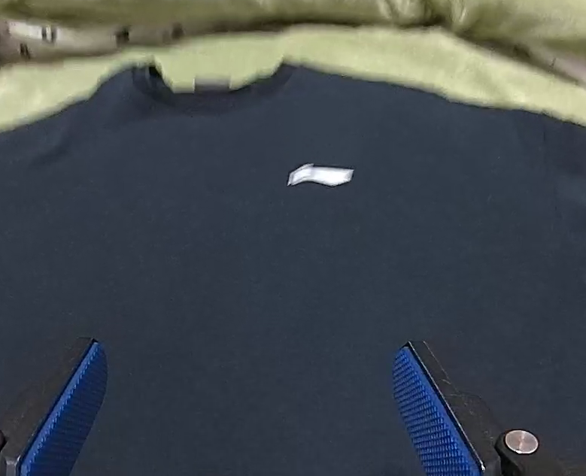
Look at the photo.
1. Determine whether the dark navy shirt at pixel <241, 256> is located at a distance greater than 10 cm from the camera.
yes
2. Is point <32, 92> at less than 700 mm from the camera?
yes
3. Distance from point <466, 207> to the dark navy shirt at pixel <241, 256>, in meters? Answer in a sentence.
The estimated distance from point <466, 207> to the dark navy shirt at pixel <241, 256> is 0.155 m.
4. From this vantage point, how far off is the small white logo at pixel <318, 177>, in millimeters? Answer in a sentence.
Looking through the camera, the small white logo at pixel <318, 177> is about 337 mm away.
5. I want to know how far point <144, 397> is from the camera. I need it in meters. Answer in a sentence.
Along the camera's viewing axis, point <144, 397> is 0.229 m out.
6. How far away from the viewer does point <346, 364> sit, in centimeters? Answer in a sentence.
Relative to the camera, point <346, 364> sits at a depth of 23.5 cm.
